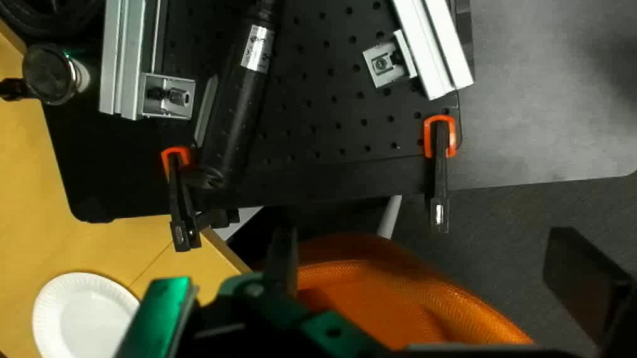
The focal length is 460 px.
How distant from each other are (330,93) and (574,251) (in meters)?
0.313

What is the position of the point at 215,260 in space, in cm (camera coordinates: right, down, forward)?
(-15.1, 12.1, 68.5)

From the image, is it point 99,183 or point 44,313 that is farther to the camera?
point 44,313

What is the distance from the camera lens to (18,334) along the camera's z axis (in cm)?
81.2

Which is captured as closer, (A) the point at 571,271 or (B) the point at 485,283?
(A) the point at 571,271

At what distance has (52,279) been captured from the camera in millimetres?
764

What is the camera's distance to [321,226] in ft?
4.628

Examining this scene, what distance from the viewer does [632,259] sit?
1.159 metres

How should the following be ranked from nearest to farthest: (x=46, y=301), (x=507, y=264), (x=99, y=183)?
(x=99, y=183), (x=46, y=301), (x=507, y=264)

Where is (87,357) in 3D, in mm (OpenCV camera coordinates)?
(-388, 301, 786)

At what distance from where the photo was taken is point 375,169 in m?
0.431

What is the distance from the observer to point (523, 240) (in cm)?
122.4

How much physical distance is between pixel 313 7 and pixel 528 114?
0.685 feet

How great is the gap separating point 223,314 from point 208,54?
1.237 ft

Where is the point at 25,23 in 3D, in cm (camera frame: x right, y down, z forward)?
(-28.4, -15.1, 46.8)

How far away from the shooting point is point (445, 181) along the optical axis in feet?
1.284

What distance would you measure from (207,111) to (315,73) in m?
0.108

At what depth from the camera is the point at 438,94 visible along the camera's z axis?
366 millimetres

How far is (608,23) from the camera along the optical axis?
1.183 feet

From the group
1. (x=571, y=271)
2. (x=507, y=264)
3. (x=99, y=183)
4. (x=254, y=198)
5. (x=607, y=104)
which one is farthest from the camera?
(x=507, y=264)

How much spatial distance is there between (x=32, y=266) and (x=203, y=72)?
0.534 metres

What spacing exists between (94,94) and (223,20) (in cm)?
16.7
